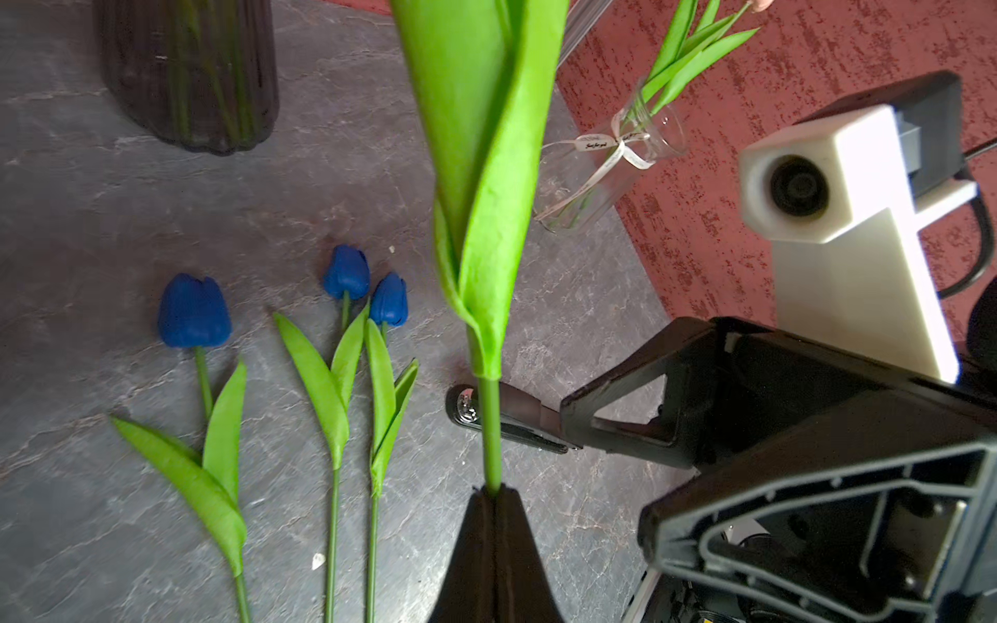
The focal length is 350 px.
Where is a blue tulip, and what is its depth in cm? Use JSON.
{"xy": [195, 323], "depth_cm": 21.4}
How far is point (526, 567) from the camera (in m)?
0.07
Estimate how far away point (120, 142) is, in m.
0.24
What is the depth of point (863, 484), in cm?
8.5
